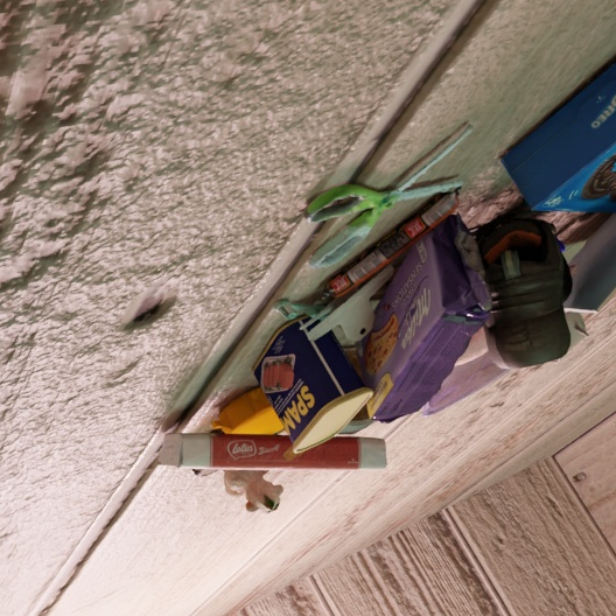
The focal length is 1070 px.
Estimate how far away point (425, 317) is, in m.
0.925
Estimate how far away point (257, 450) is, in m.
1.079
